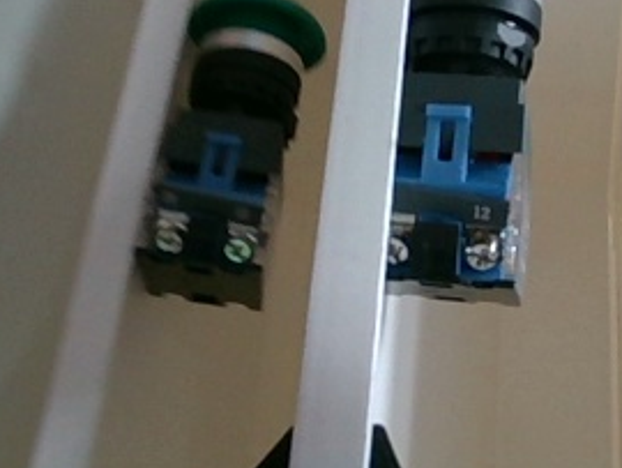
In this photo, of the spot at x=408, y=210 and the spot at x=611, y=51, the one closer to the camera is the spot at x=408, y=210.
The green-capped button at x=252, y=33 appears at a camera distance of 230 mm.
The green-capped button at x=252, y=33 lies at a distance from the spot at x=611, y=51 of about 110 mm.
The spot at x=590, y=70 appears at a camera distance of 266 mm.
